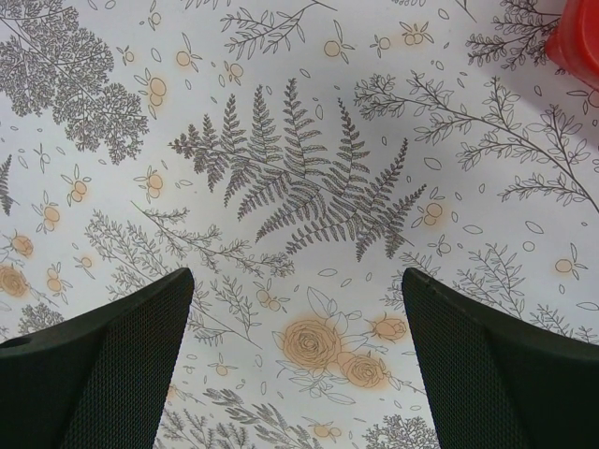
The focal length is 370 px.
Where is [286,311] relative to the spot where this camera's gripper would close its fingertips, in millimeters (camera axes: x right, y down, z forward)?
(-8, 38, 104)

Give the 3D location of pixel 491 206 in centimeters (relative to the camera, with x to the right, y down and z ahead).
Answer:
(10.7, -1.3, 20.4)

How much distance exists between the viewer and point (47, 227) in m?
0.28

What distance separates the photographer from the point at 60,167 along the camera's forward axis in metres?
0.26

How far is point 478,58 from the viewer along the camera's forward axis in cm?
18.4

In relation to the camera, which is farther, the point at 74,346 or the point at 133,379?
the point at 133,379

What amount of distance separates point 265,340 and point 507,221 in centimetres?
17.5

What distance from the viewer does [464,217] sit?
0.21m

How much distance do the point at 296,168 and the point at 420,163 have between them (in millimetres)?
72

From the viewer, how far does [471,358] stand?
8.9 cm

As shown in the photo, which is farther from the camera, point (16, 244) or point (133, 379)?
point (16, 244)

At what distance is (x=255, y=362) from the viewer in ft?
0.89

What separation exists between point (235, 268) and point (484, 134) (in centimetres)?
17.2

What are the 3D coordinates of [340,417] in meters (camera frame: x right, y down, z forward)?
(0.030, 0.141, 0.272)

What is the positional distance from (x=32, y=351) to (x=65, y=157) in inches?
9.07

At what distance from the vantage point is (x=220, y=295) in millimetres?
261

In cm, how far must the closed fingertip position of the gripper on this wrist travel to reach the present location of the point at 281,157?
9.5

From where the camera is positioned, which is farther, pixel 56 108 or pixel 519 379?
pixel 56 108

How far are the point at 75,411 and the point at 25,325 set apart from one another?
1.022ft

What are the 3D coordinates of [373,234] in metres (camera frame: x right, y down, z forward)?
(0.045, 0.003, 0.224)

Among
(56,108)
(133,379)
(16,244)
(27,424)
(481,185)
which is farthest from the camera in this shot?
(16,244)

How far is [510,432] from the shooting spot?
0.07 m

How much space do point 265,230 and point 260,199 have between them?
0.80 inches

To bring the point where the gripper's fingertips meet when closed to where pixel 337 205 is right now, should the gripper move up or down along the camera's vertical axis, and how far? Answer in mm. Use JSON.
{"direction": "up", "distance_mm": 33}

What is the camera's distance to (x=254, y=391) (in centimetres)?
28.2

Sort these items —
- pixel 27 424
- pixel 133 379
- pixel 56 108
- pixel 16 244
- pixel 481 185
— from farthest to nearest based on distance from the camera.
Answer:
1. pixel 16 244
2. pixel 56 108
3. pixel 481 185
4. pixel 133 379
5. pixel 27 424

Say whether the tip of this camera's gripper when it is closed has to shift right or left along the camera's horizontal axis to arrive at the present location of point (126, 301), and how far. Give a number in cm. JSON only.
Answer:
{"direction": "left", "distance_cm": 4.8}
